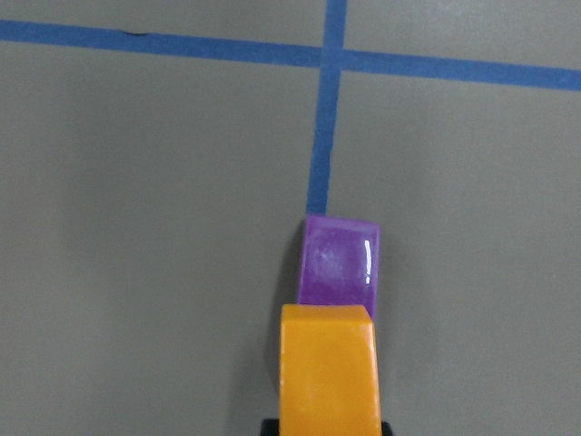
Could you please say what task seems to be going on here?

The gripper seems to be moving one block towards another, perhaps to stack or place it.

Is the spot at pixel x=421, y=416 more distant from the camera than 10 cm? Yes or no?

Yes.

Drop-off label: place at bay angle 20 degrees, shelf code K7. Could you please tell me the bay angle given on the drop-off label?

20 degrees

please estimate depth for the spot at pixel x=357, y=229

Approx. 17.8 cm.

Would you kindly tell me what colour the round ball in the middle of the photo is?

It isn't a round ball but a rectangular block, and it is purple.

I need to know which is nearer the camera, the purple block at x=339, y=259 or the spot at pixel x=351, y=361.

The spot at pixel x=351, y=361.

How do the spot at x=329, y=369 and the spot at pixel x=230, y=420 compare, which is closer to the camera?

The spot at x=329, y=369.

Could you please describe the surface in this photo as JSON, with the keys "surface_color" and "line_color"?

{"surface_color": "grey", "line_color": "blue"}

